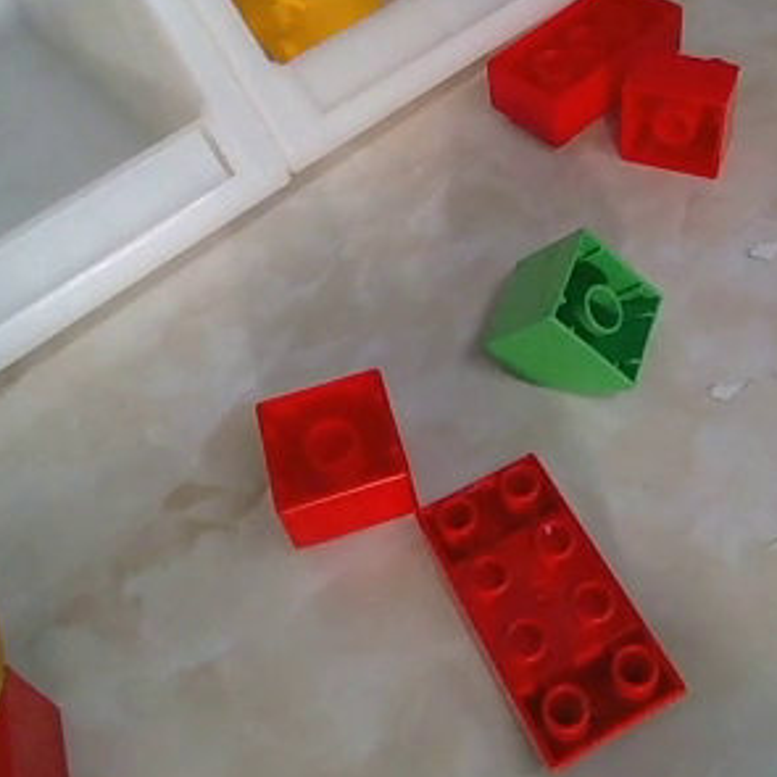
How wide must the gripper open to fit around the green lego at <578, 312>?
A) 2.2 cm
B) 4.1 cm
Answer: B
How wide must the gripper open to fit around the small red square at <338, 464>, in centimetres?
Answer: 3.2 cm
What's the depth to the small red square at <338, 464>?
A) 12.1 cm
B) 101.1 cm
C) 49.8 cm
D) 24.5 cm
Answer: D
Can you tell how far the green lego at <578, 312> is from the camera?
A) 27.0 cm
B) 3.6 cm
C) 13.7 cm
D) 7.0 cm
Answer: A
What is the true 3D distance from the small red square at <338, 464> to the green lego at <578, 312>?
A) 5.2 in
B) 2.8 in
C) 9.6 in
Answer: B
